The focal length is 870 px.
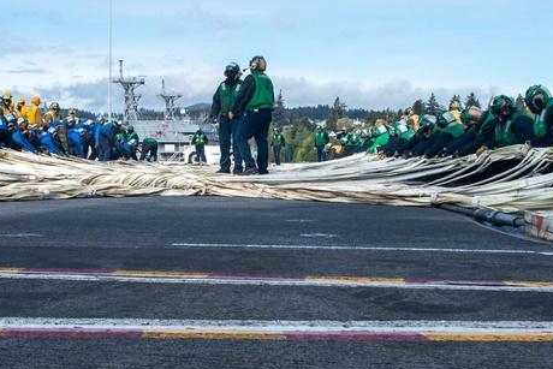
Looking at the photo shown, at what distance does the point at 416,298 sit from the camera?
3.95 meters

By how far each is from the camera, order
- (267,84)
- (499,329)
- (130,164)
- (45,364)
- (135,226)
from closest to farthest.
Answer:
1. (45,364)
2. (499,329)
3. (135,226)
4. (267,84)
5. (130,164)

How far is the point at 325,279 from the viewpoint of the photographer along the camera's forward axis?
14.7 feet

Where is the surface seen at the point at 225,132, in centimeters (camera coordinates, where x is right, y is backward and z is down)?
(-107, -1828, -109)

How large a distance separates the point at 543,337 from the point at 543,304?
2.09 ft

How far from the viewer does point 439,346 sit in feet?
10.1

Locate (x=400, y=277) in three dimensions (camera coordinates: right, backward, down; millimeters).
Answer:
(647, -4552, 480)

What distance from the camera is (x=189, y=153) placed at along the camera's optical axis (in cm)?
4361

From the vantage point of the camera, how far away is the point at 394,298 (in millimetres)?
3950

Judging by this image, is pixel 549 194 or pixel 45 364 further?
pixel 549 194

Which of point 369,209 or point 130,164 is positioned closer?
point 369,209

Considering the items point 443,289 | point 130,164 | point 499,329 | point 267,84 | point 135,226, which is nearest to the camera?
point 499,329

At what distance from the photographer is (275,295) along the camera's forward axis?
13.2 feet

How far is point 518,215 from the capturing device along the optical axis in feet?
25.8

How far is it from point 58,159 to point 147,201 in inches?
135

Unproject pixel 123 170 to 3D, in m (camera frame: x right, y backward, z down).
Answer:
(-2.19, -12.50, -0.21)

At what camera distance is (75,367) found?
9.21ft

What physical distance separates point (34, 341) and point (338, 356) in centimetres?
107

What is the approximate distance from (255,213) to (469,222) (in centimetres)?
218

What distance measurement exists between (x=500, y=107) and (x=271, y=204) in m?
5.84

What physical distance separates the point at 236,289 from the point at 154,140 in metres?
44.5

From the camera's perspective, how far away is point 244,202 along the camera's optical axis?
35.8 feet

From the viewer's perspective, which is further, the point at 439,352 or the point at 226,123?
the point at 226,123
